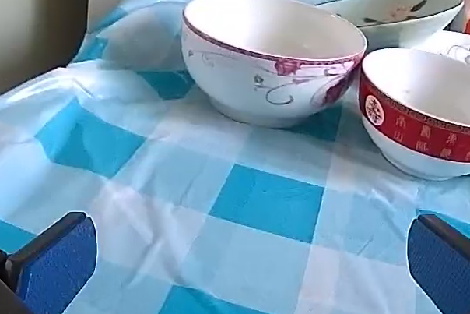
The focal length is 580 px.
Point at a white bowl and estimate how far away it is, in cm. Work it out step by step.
Pixel: (272, 61)
Opposite edges: (181, 41), (351, 79)
Size in the image = √((351 - 181)² + (79 - 41)²) = 174 px
True size ≈ 10.7 cm
Depth = focal length · true size / size in the image = 580 · 10.7 / 174 = 35.7 cm
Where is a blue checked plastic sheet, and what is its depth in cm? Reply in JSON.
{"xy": [250, 255], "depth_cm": 27.6}
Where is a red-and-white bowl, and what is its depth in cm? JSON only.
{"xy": [415, 132], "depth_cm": 31.5}
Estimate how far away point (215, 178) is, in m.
0.323
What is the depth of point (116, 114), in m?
0.352
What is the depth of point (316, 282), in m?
0.266
